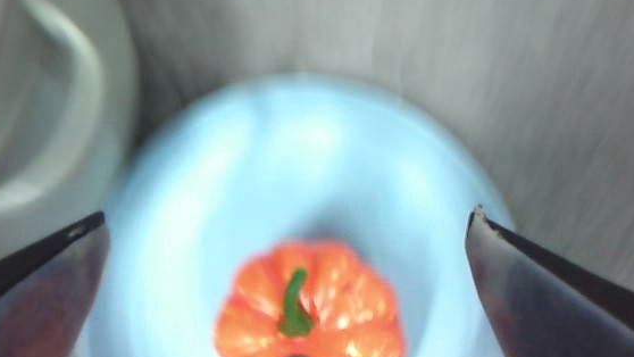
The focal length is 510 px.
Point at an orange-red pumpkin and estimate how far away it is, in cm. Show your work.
Location: (308, 322)
Endpoints: (217, 321), (400, 321)
Apparent size = 400 - 217 = 183 px
True size ≈ 7.2 cm
Distance = focal length * true size / apparent size = 510 * 7.2 / 183 = 20.1 cm
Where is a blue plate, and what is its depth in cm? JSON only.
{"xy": [259, 163], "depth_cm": 27.3}
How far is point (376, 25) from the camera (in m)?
0.30
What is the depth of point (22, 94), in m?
0.17
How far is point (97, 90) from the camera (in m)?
0.17
